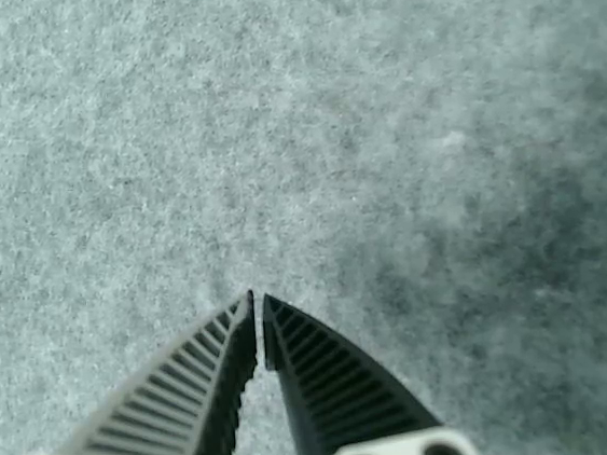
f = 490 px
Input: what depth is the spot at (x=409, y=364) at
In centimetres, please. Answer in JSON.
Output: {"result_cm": 13.2}
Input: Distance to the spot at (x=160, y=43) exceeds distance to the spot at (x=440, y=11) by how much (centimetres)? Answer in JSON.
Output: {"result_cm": 4.5}
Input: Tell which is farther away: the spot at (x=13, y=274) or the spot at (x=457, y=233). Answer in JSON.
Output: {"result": "spot at (x=13, y=274)"}
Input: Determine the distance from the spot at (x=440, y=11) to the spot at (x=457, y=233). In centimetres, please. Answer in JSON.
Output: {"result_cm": 5.8}
